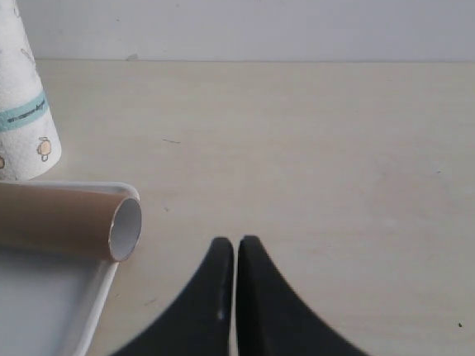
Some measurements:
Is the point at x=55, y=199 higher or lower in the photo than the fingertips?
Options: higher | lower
higher
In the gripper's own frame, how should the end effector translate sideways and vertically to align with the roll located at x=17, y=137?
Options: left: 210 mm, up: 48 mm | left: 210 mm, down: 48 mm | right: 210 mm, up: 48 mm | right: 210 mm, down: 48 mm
left: 210 mm, down: 48 mm
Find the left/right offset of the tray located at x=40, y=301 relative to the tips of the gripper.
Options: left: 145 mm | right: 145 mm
left: 145 mm
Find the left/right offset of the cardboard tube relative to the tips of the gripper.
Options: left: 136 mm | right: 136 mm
left: 136 mm
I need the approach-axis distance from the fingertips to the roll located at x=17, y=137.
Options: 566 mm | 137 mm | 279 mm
279 mm
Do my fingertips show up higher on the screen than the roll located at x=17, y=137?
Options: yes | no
no
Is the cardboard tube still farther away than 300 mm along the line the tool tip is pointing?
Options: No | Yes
No
